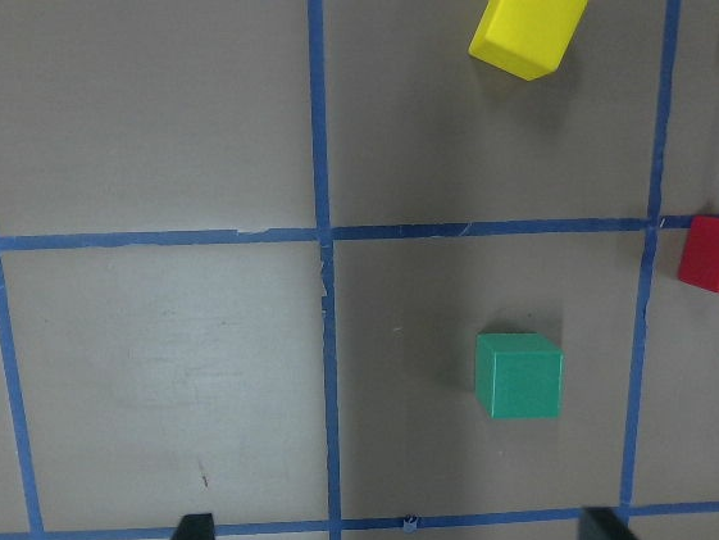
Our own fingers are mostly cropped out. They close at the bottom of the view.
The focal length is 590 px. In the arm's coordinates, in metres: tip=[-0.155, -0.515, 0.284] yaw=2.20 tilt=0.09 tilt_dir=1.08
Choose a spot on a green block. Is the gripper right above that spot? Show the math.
Green block: pixel (518, 373)
Going straight down, the gripper lands at: (350, 313)
Error right in the image ~ 0.114 m
Error up in the image ~ -0.036 m
Image right, in the arm's axes = (cos(yaw), sin(yaw)) = (cos(2.20), sin(2.20)) = (-0.589, 0.808)
Image up, in the arm's axes = (-sin(yaw), cos(yaw)) = (-0.808, -0.589)
Move = error right * image right + error up * image up = 0.114 * (-0.589, 0.808) + (-0.036) * (-0.808, -0.589) = (-0.038, 0.113) m
New position = tip + move = (-0.155, -0.515) + (-0.038, 0.113) = (-0.193, -0.402) m
Length of the move = sqrt((-0.038)**2 + 0.113**2) = 0.119 m
Lined up (within 0.02 m)? 0.119 >= 0.02, so no
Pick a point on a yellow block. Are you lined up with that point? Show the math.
Yellow block: pixel (529, 32)
Going straight down, the gripper lands at: (350, 313)
Error right in the image ~ 0.110 m
Error up in the image ~ 0.182 m
Image right, in the arm's axes = (cos(yaw), sin(yaw)) = (cos(2.20), sin(2.20)) = (-0.589, 0.808)
Image up, in the arm's axes = (-sin(yaw), cos(yaw)) = (-0.808, -0.589)
Move = error right * image right + error up * image up = 0.110 * (-0.589, 0.808) + 0.182 * (-0.808, -0.589) = (-0.212, -0.018) m
New position = tip + move = (-0.155, -0.515) + (-0.212, -0.018) = (-0.367, -0.533) m
Length of the move = sqrt((-0.212)**2 + (-0.018)**2) = 0.213 m
Lined up (within 0.02 m)? 0.213 >= 0.02, so no
